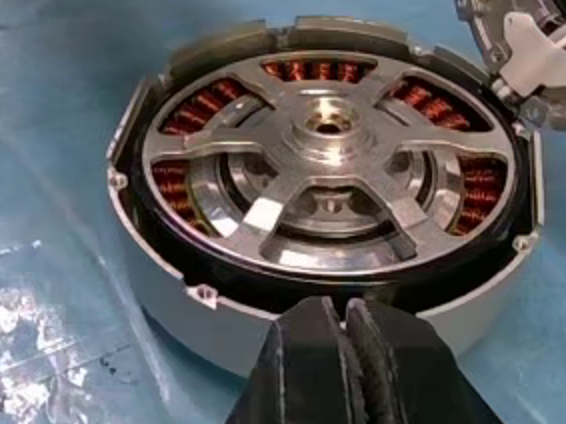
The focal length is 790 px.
Query: How far off is the spoked rotor at (327,133) from whoever took this picture?
a. 11.2in
b. 6.9in
c. 4.3in
d. 2.7in
Result: b
Query: Work out which of the surface at (377,51) and the surface at (443,161) is closer to the camera.
a. the surface at (443,161)
b. the surface at (377,51)
Result: a
Query: Tell me how far into the scene the surface at (279,235) sits, measured from the camera.
a. 5.9in
b. 3.6in
c. 9.5in
Result: a
